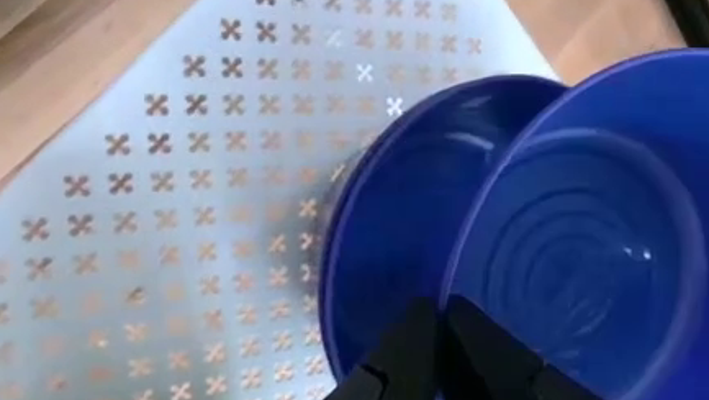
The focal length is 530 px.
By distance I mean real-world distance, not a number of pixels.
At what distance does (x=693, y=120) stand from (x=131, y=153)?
0.16 m

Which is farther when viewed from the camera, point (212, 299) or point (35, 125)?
point (35, 125)

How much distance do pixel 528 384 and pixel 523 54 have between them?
17.7cm

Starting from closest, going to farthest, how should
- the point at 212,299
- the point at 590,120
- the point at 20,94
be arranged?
the point at 590,120 < the point at 212,299 < the point at 20,94

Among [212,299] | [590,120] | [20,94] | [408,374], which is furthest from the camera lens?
[20,94]

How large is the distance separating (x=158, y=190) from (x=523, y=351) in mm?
125

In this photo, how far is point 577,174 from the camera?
0.498 feet

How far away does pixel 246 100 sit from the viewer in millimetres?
173

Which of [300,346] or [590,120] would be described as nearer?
[590,120]

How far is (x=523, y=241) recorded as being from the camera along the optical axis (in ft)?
0.49

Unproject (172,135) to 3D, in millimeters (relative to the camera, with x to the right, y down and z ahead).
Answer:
(-55, -19, 165)

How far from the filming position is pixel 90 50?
27.7 centimetres

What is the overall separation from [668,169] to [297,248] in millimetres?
121

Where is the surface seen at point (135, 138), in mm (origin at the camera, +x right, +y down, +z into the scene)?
(-64, -18, 161)

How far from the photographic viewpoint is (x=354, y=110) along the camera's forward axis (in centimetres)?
18.8

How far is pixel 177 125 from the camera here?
165 mm

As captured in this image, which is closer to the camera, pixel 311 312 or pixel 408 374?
pixel 408 374

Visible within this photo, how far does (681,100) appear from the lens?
13.5 cm

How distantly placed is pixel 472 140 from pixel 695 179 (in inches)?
2.69

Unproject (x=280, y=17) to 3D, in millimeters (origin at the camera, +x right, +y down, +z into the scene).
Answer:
(-23, -59, 175)

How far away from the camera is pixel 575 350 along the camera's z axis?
0.511ft

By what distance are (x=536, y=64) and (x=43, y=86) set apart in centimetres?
23.2

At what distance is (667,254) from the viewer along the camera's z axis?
0.530 ft
